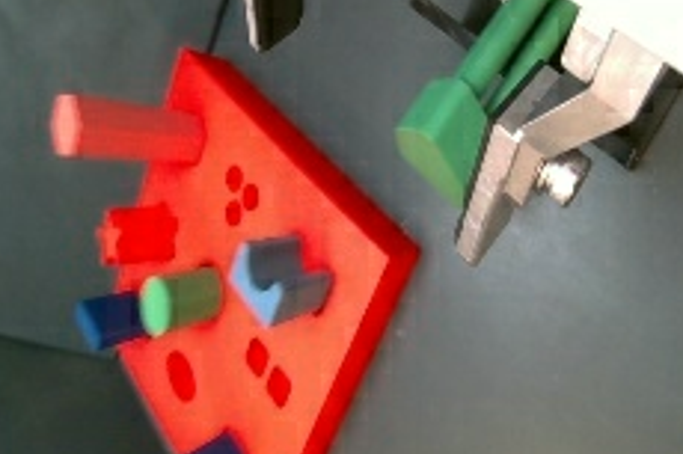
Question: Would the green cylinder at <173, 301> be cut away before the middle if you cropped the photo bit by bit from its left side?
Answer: Yes

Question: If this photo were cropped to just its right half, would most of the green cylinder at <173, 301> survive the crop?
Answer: No

